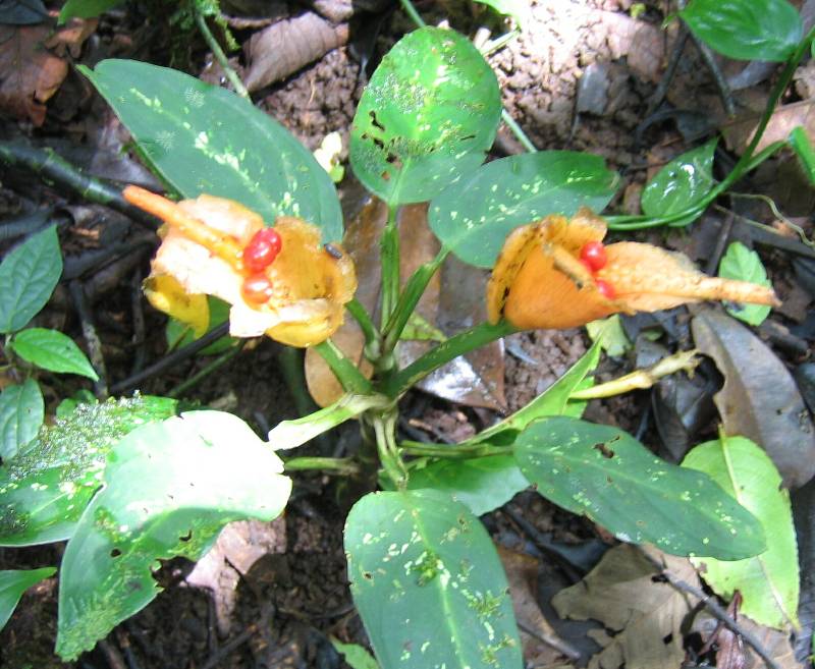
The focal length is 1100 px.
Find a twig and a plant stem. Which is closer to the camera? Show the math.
Twig: pixel (171, 359), depth ≈ 49.8 cm
Plant stem: pixel (445, 354), depth ≈ 40.2 cm
Compare the depths: 40.2 < 49.8
Closer to the camera: plant stem
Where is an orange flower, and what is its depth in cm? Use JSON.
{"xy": [601, 291], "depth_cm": 35.2}
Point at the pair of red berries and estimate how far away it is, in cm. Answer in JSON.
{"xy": [259, 264], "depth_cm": 35.6}
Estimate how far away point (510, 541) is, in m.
0.491
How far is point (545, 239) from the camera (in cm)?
35.3
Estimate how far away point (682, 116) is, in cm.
55.3
